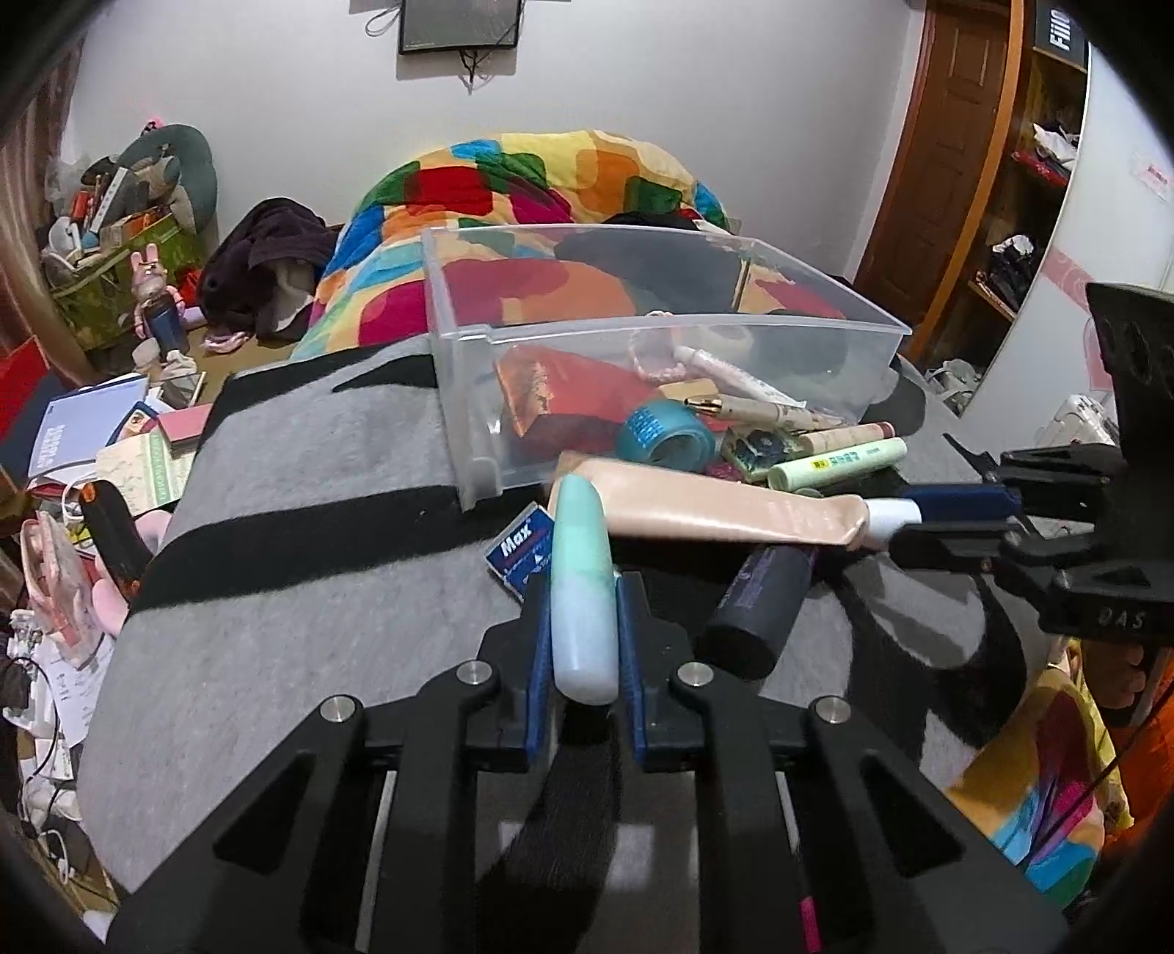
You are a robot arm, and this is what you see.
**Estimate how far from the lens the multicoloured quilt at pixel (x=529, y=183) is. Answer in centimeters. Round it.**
73 cm

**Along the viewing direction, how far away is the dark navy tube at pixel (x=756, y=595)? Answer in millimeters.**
126 mm

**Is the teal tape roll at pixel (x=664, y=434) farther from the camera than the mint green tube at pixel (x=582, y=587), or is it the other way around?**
the teal tape roll

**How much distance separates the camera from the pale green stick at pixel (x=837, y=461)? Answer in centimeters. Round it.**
20 cm

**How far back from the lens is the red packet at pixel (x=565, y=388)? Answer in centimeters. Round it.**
16 cm

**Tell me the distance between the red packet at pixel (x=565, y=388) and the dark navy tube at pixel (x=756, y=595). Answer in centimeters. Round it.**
9 cm

